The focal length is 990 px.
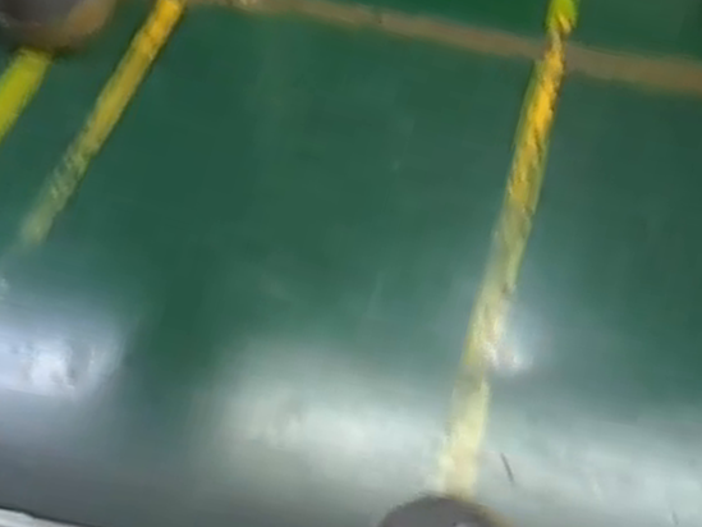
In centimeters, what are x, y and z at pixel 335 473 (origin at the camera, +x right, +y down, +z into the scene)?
(-0.5, 11.4, 56.3)

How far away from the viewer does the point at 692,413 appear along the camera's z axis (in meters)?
0.552

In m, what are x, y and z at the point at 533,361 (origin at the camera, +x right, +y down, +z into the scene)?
(0.109, 0.058, 0.579)

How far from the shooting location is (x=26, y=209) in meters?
0.666

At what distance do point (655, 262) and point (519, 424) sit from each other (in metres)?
0.141

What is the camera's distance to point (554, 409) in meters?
0.566

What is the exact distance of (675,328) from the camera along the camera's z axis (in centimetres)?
58.5

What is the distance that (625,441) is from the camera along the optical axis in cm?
55.1

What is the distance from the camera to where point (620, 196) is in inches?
25.07

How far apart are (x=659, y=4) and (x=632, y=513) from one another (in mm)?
615

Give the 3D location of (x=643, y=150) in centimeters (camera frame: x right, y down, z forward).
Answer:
(20.2, -7.7, 65.5)

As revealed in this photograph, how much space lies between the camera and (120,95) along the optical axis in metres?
0.709

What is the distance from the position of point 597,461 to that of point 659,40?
1.849ft

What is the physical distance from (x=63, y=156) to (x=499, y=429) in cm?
33.7

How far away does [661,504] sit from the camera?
0.523 meters

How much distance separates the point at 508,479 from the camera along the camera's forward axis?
543 mm
